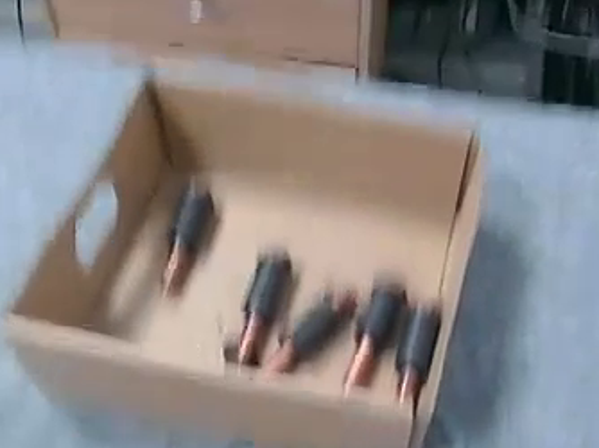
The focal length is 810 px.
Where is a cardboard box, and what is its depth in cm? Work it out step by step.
Position in the image: (364, 194)
Opposite edges: (205, 431), (282, 96)
Apparent size = √((282 - 205)² + (431 - 96)²) = 344 px
Real size ≈ 18.2 cm
Distance = focal length × real size / apparent size = 810 × 18.2 / 344 = 42.9 cm
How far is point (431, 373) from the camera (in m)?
0.357
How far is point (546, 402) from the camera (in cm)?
41.0
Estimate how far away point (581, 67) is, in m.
1.390
